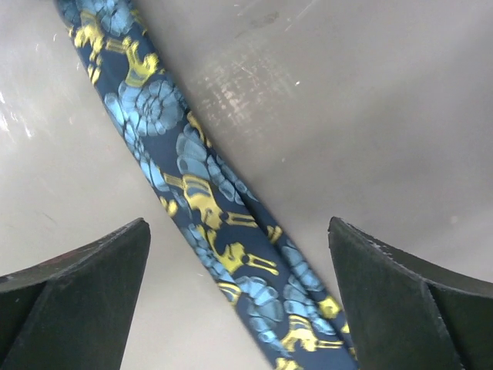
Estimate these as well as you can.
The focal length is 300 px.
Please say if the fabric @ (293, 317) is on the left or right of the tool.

right

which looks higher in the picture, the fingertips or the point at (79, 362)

the fingertips

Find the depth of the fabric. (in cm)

18.0 centimeters

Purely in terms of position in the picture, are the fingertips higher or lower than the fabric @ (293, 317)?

higher

